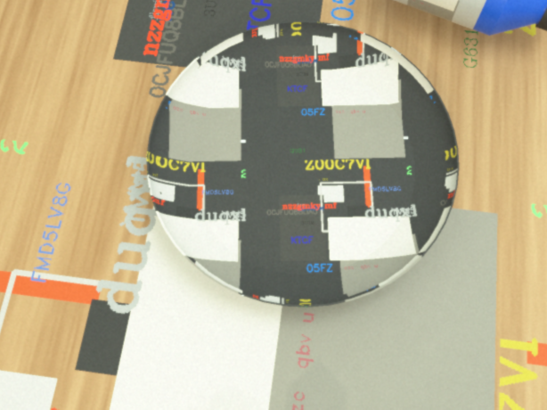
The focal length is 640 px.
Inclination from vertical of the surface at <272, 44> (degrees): 54
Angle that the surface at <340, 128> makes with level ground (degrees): 0
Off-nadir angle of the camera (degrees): 20
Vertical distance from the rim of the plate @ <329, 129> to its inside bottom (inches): 0.8
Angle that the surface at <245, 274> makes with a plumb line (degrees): 59
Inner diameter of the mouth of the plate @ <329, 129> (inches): 8.2
